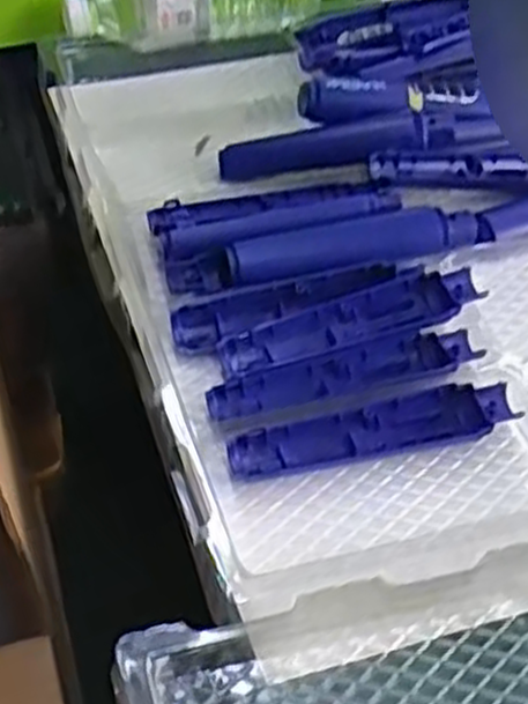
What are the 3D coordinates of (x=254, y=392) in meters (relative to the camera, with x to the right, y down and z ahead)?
(-0.006, 0.025, 0.541)

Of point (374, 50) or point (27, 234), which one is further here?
point (27, 234)

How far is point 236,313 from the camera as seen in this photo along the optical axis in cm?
58.5

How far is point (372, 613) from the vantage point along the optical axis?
0.443 metres

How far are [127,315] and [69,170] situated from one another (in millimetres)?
191

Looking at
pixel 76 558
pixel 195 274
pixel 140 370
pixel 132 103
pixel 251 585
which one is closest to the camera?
pixel 251 585

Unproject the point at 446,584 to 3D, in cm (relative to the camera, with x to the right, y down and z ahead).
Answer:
(9.3, 11.8, 45.4)

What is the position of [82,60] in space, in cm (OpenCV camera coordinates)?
(-15.5, -24.4, 79.7)

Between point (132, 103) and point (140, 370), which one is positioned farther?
point (132, 103)

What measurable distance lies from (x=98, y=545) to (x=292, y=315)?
0.838 meters

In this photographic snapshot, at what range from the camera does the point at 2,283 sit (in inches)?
40.52

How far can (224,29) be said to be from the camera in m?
0.858

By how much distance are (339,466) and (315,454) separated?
15 millimetres

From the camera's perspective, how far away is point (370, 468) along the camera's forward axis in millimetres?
520

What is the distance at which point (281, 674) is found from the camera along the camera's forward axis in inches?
16.74

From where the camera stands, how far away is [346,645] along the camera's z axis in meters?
0.436

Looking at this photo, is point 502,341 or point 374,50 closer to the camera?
point 502,341

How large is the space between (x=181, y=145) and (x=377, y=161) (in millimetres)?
163

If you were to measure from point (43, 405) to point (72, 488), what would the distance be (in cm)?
16.2

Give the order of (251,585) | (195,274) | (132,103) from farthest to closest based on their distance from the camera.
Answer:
(132,103), (195,274), (251,585)

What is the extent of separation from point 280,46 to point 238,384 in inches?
17.13

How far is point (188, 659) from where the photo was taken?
42.0cm

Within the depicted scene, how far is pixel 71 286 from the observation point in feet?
3.388
